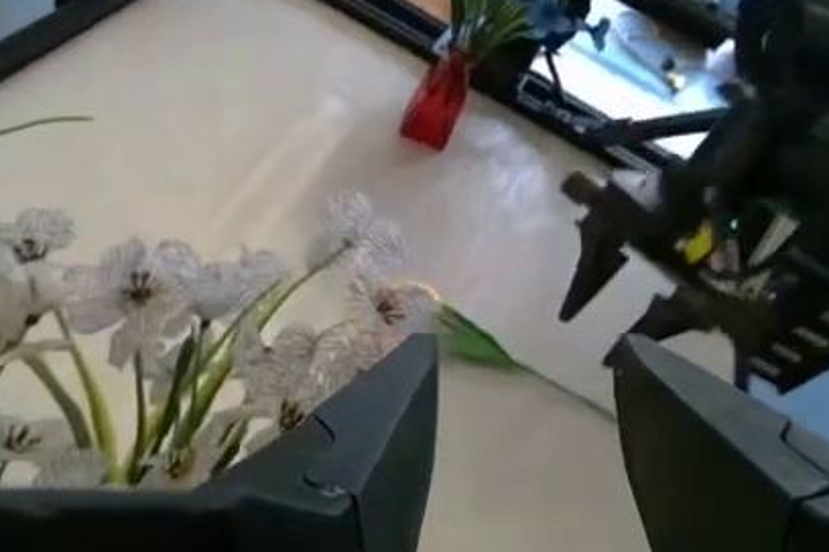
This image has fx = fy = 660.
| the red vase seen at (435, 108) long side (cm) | 10.3 |
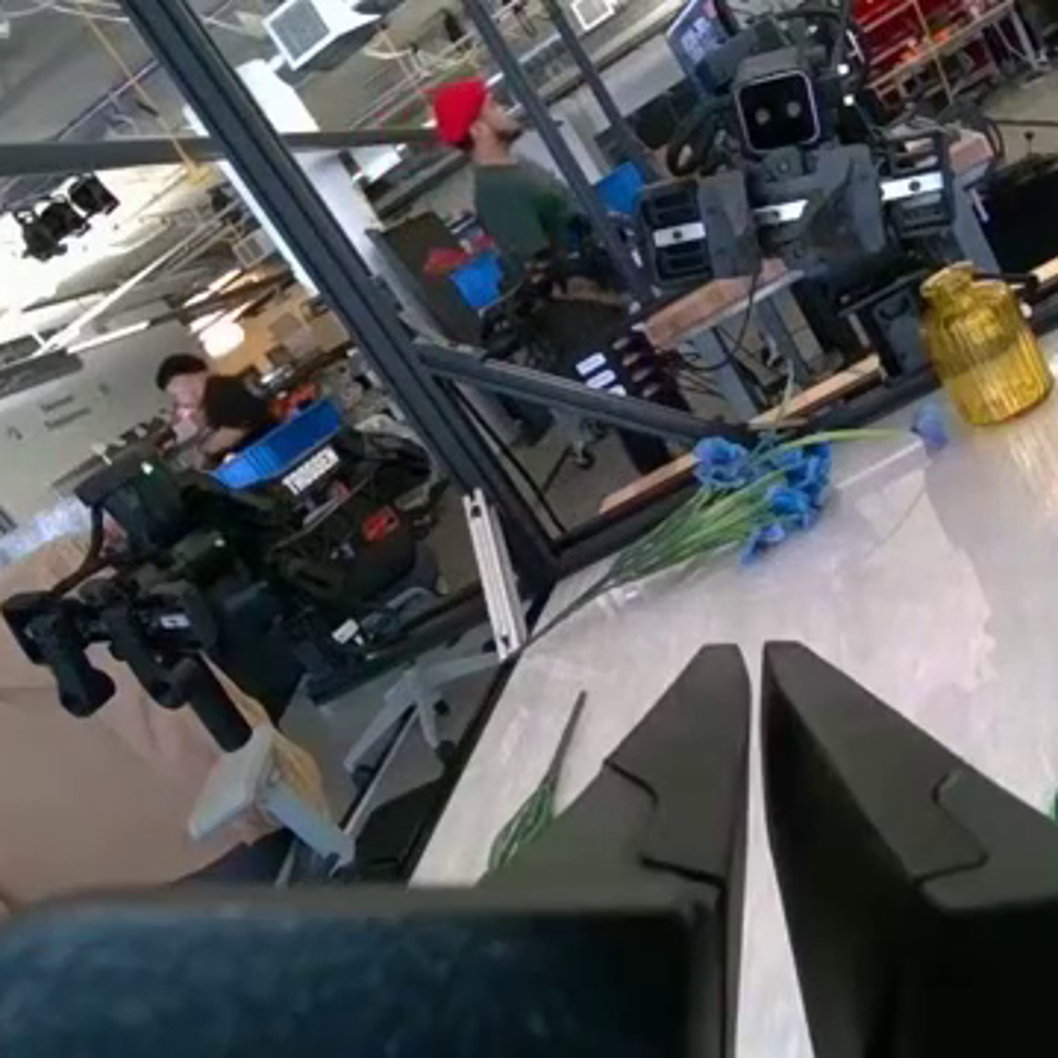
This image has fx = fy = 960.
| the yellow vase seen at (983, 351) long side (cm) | 9.3 |
